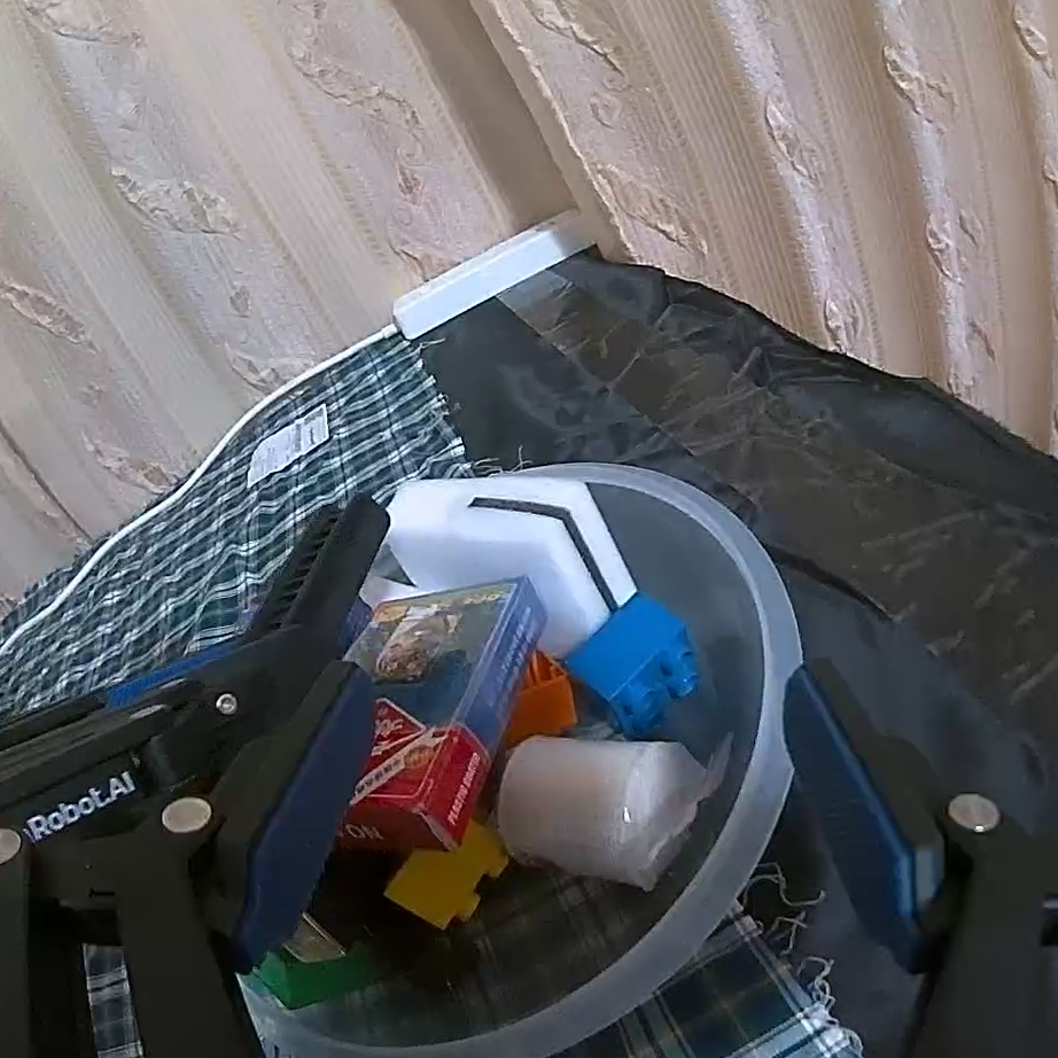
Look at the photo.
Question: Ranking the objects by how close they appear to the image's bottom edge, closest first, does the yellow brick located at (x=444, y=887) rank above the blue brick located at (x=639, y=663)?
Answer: Yes.

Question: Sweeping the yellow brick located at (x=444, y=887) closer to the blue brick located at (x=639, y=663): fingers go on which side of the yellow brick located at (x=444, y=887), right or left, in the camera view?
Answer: Left.

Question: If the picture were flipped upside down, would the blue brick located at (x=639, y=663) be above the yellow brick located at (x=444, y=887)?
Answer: No.

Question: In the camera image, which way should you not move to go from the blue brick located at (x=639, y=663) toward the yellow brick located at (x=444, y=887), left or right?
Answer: Right.

